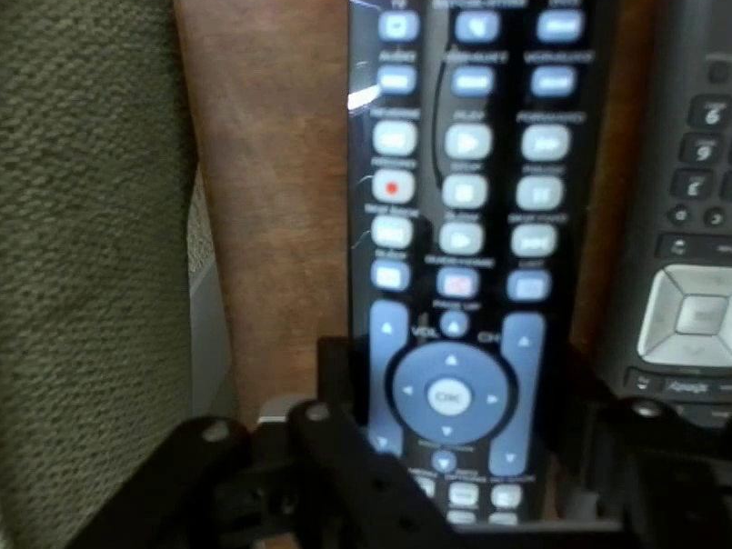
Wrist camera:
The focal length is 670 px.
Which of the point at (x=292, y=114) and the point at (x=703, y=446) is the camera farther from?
the point at (x=292, y=114)
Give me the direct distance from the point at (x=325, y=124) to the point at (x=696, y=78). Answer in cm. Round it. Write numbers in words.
eleven centimetres
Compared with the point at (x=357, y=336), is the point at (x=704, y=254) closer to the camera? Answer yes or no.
no
